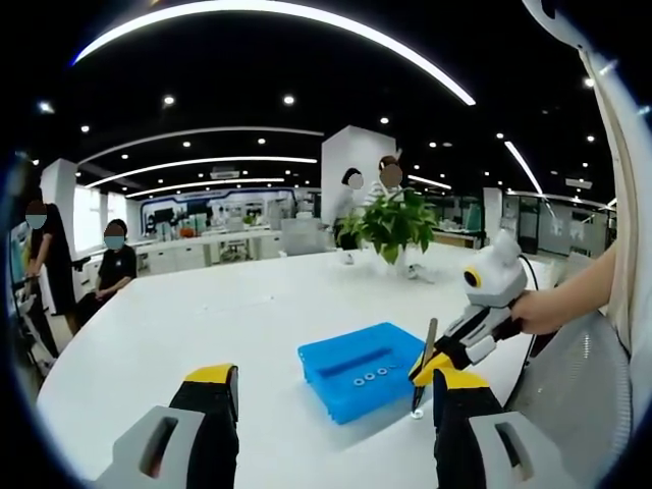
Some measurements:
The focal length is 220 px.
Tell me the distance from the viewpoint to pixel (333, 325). around 458 millimetres
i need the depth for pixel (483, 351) around 173 millimetres
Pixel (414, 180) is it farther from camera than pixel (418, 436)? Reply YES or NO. YES
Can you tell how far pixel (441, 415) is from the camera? around 72 millimetres
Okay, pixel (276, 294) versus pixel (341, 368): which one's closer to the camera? pixel (341, 368)
